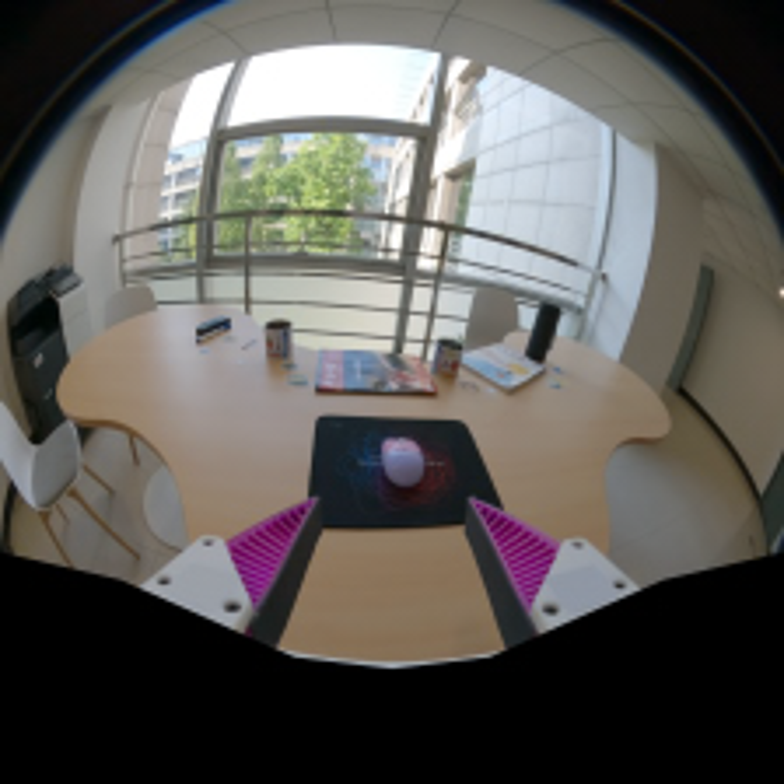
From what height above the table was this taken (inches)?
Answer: It's 14.3 inches up.
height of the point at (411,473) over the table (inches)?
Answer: Its height is 1.2 inches.
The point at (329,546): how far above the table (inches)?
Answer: Its height is 0.0 inches.
